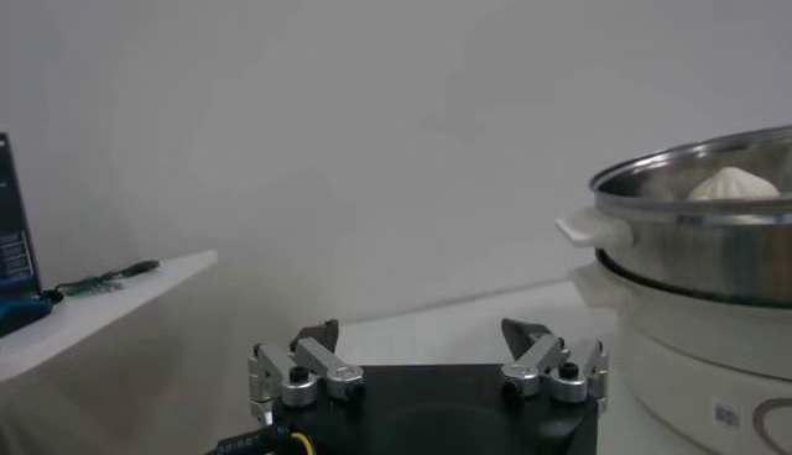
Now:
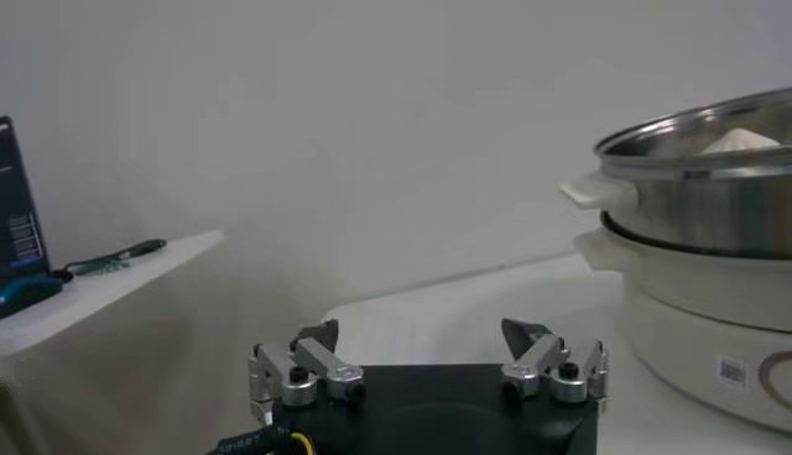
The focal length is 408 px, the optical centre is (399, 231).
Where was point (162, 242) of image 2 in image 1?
[155, 263]
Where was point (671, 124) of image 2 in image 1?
[664, 159]
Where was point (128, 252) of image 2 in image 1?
[120, 273]
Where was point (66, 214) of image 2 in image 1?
[59, 230]
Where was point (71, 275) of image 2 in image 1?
[61, 295]
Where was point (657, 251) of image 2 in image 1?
[652, 292]
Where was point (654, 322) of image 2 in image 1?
[648, 360]
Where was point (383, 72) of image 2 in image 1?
[382, 97]
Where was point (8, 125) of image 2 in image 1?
[5, 142]
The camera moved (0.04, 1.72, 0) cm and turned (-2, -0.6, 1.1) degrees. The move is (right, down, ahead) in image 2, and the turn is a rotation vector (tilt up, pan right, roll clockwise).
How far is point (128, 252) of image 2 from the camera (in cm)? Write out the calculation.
Match in image 1: (120, 273)
Lens distortion: small
Without the rotation = (120, 273) rotated by (2, 0.6, -1.1) degrees = (128, 264)
Shift in y = 264 − 252 = 12 px
Pixels from centre = 264 − 231 = 33 px
Depth = (focal length × move down − pixels from centre × move ahead) / shift = (408 × 1.72 − 33 × 0) / 12 = (701.76 − 0) / 12 = 701.76 / 12 = 58.5 cm
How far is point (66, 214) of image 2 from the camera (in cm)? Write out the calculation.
Match in image 1: (59, 230)
Lens distortion: small
Without the rotation = (59, 230) rotated by (2, 0.6, -1.1) degrees = (66, 222)
Shift in y = 222 − 214 = 8 px, too small to triangulate
Estimated depth ≈ 79.4 cm
